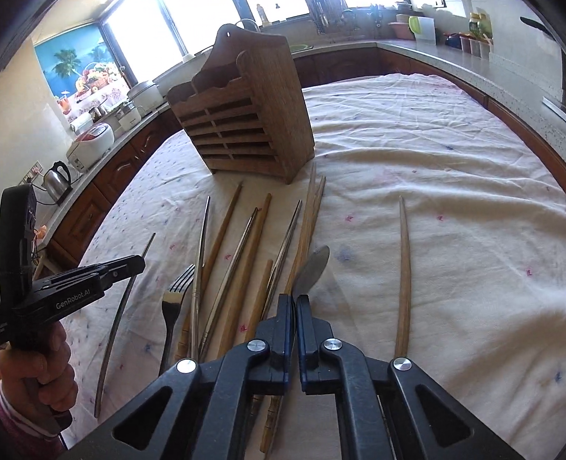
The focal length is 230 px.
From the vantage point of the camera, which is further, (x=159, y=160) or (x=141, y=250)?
(x=159, y=160)

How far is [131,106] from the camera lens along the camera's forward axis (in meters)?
1.195

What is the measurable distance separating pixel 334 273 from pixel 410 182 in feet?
0.370

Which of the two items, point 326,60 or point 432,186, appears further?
point 326,60

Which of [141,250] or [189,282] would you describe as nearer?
[189,282]

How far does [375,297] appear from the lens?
0.127m

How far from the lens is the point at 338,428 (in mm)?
82

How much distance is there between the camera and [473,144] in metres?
0.184

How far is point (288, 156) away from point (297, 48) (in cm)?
137.2

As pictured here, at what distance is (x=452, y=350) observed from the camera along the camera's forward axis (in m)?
0.086

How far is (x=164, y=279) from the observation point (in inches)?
7.75

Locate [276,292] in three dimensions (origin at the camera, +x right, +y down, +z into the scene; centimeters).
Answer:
(-0.5, 4.3, 15.2)

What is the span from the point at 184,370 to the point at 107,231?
40.4 centimetres

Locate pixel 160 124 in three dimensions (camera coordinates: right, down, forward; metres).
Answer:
(-0.843, -0.735, 1.280)

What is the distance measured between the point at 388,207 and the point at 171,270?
20.5 centimetres

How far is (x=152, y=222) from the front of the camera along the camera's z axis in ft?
0.909

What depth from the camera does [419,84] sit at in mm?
338
